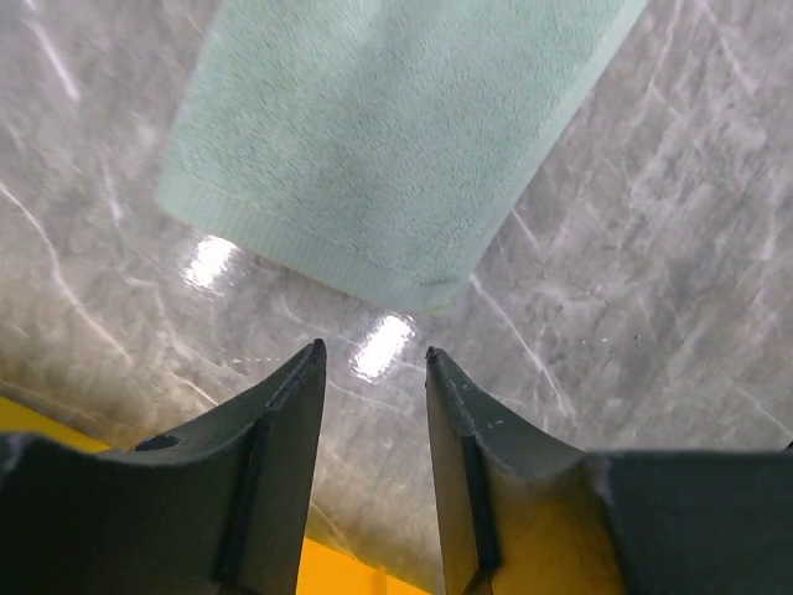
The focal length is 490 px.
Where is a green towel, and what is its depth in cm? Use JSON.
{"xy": [359, 141], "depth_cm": 18.7}
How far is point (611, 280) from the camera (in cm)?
21.5
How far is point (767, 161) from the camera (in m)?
0.205
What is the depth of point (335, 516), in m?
0.241
